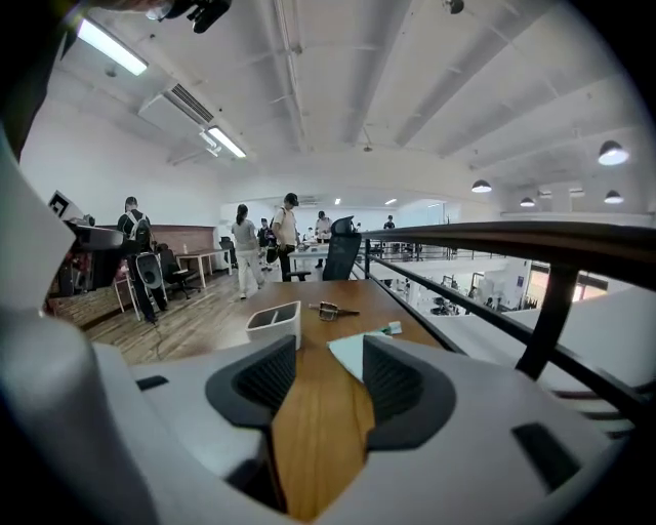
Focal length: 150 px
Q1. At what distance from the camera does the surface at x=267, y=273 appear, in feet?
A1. 13.5 ft

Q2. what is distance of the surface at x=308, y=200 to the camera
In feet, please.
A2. 15.4 ft

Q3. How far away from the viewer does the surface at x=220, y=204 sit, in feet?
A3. 13.0 ft

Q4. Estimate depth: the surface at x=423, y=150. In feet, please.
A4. 11.4 ft

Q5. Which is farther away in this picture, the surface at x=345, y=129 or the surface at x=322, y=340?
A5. the surface at x=345, y=129

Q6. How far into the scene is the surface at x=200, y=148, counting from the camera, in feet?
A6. 7.5 ft

